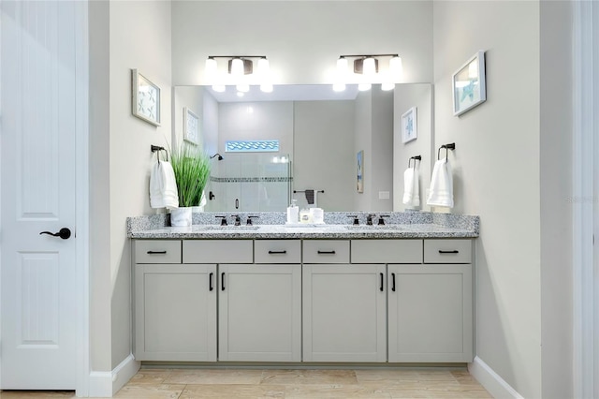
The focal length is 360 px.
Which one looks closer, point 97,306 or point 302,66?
point 97,306

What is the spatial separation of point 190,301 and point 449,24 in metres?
2.55

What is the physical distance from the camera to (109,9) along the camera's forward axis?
1966 millimetres

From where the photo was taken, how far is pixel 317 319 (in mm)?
2217

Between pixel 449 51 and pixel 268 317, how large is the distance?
2.19 metres

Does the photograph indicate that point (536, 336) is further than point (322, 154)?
No

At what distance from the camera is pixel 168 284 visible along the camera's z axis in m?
2.22

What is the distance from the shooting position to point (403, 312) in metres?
2.20

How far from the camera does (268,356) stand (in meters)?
2.22

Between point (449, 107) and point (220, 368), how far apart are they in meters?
2.35

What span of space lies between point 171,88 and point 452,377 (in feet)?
9.33

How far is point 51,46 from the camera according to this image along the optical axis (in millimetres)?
1962

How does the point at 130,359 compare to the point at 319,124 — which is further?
the point at 319,124

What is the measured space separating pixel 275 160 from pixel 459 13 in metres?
1.62

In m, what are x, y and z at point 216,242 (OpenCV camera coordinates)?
(-0.52, 0.26, 2.23)

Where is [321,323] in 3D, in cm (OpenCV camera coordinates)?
(14, 77, 222)

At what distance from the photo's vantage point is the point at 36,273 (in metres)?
1.99

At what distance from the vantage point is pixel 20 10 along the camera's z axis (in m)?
1.98

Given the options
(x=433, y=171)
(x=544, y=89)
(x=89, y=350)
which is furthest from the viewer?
(x=433, y=171)

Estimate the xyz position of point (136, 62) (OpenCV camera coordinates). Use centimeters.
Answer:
(-103, -87, 227)

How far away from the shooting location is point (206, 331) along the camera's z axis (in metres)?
2.22

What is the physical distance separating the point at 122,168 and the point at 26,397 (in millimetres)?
1354

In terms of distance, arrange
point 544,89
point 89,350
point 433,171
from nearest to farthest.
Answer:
1. point 544,89
2. point 89,350
3. point 433,171
